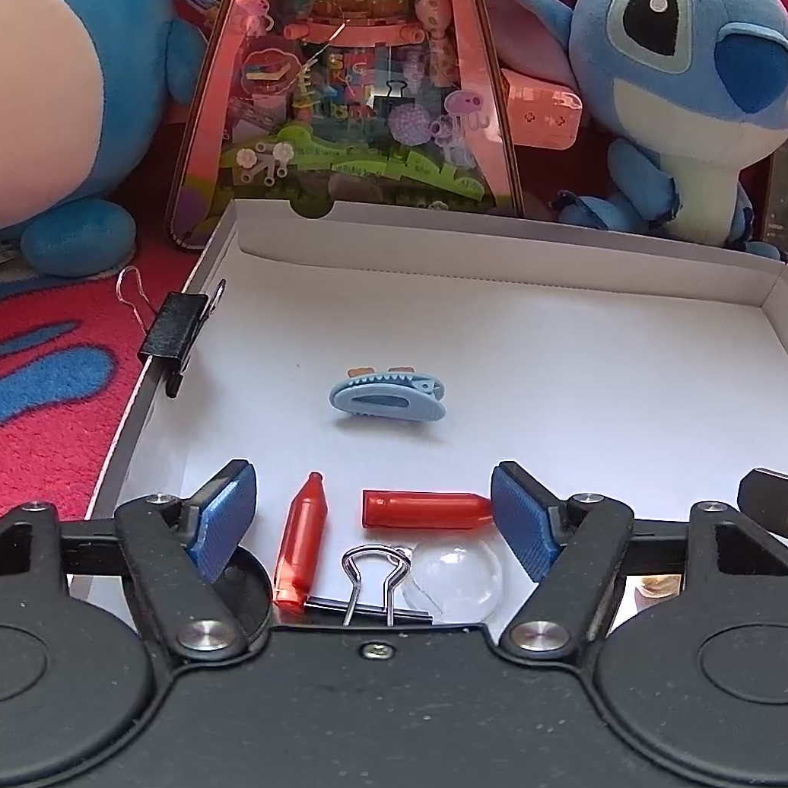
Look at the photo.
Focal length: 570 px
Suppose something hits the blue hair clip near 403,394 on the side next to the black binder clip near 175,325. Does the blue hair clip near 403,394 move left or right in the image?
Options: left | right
right
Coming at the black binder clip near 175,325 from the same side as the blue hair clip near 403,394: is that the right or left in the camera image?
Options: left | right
right
